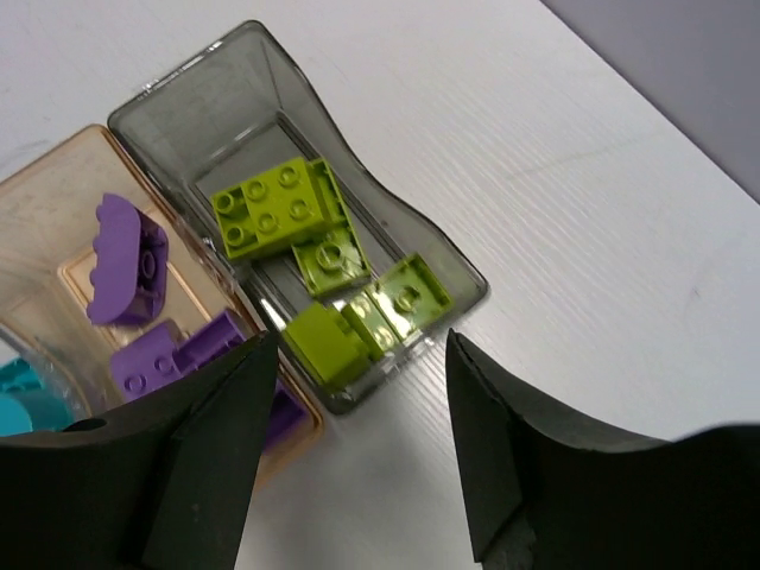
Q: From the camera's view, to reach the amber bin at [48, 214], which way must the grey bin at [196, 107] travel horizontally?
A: left
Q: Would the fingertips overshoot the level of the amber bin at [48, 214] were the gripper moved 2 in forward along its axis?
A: No
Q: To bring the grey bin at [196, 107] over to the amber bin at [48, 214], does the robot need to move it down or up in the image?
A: down
